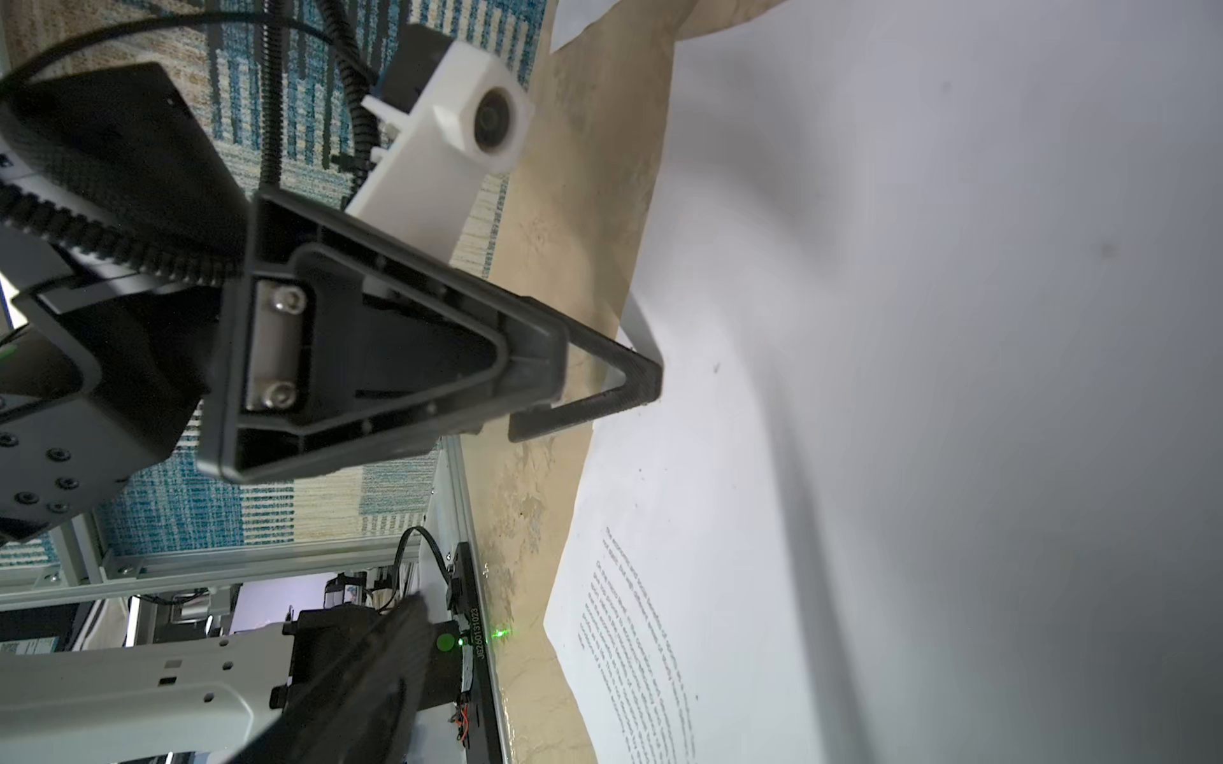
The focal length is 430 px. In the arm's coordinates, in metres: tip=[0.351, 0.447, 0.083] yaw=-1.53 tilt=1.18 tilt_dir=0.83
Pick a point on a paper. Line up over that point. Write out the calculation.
Paper: at (906, 502)
Going straight down, the gripper lands at: (784, 590)
Error right in the picture ≈ 0.037 m
Error up in the picture ≈ 0.024 m
Picture right, in the arm's axes = (cos(yaw), sin(yaw)) = (cos(-1.53), sin(-1.53)) = (0.041, -0.999)
Picture up, in the arm's axes = (-sin(yaw), cos(yaw)) = (0.999, 0.041)
Move = error right × picture right + error up × picture up = 0.037 × (0.041, -0.999) + 0.024 × (0.999, 0.041) = (0.025, -0.036) m
Goal = tip + move = (0.351, 0.447) + (0.025, -0.036) = (0.376, 0.411) m
Length of the move = √(0.025² + (-0.036)²) = 0.044 m
Lined up before the move (within 0.02 m)? 0.044 ≥ 0.02, so no
